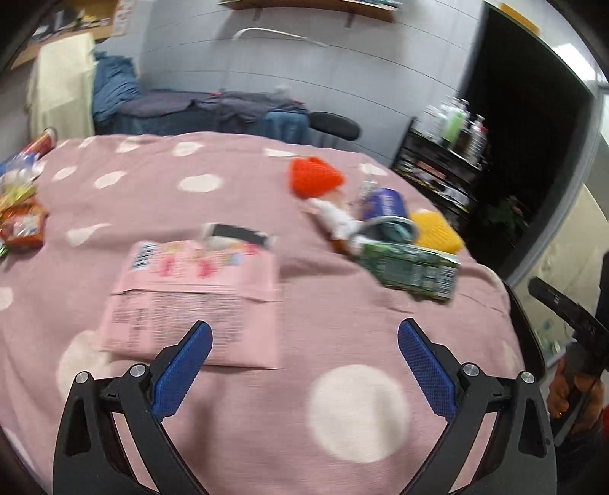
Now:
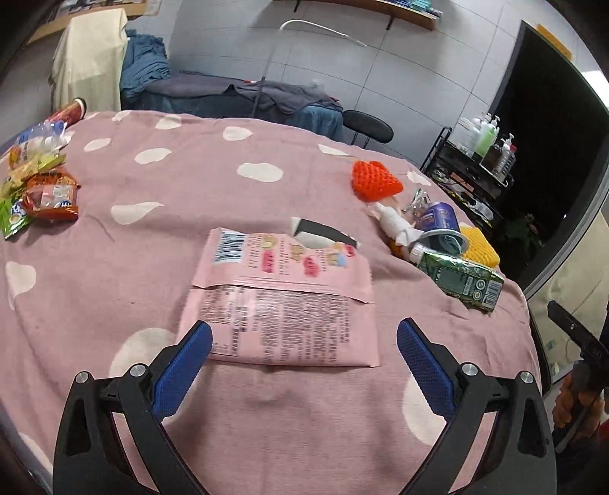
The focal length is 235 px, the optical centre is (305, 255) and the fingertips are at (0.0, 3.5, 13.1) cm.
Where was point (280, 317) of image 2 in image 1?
[170, 317]
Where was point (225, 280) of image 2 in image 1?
[131, 285]
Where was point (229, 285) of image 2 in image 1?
[133, 289]
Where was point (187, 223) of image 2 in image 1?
[121, 239]
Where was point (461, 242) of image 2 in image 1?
[409, 228]
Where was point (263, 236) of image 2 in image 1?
[173, 243]
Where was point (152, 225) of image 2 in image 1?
[96, 244]
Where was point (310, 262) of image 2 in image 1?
[205, 264]
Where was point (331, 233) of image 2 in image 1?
[241, 235]
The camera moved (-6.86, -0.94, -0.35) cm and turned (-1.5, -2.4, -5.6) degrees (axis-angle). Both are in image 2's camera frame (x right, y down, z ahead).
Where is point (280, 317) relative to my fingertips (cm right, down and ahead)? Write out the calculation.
Match in image 1: (170, 317)
Lens distortion: too large to triangulate
Depth by eye ≈ 13.6 cm
Right of the camera = (x - centre x) × depth / focal length = (280 - 305) × 13.6 / 235 = -1.4 cm
Down from the camera = (y - centre y) × depth / focal length = (317 - 255) × 13.6 / 235 = 3.6 cm
From the fingertips = (right, down, depth) - fingertips = (-1.4, 3.6, 13.6) - (0.0, 3.5, 13.1) = (-1.4, 0.1, 0.5) cm
Between the fingers? yes
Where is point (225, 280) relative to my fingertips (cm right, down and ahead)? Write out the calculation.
Match in image 1: (131, 285)
Lens distortion: too large to triangulate
Depth by eye ≈ 14.2 cm
Right of the camera ≈ -5.1 cm
Down from the camera ≈ 1.5 cm
From the fingertips = (right, down, depth) - fingertips = (-5.1, 1.5, 14.2) - (0.0, 3.5, 13.1) = (-5.1, -2.0, 1.1) cm
Between the fingers? no
